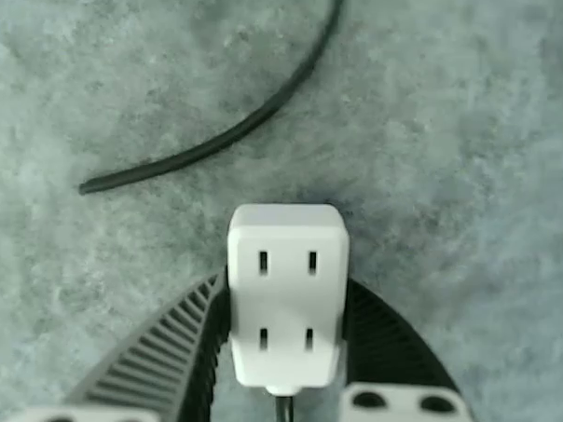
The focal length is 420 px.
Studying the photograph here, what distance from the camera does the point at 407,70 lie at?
0.12 m

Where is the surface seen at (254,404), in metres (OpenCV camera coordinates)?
(-0.009, 0.063, 0.137)

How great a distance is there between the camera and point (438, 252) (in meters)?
0.13

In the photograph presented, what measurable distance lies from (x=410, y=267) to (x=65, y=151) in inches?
4.27

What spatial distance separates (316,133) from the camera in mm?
122

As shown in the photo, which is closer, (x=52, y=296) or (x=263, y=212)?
(x=263, y=212)

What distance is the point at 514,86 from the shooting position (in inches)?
4.64

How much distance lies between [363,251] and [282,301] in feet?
0.11

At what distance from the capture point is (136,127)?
0.403 ft

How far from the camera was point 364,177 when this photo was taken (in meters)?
0.12

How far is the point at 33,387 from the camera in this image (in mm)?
138

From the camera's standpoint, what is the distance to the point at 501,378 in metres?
0.13

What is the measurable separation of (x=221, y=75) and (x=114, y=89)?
0.103ft

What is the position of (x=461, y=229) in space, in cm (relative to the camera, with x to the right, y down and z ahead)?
(5.3, 0.5, 12.5)

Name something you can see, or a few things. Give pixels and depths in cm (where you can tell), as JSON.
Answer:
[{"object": "black cable", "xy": [214, 143]}, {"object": "white outlet block", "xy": [287, 270], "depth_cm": 10.5}]

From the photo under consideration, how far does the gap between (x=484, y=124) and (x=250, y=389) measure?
0.11 metres
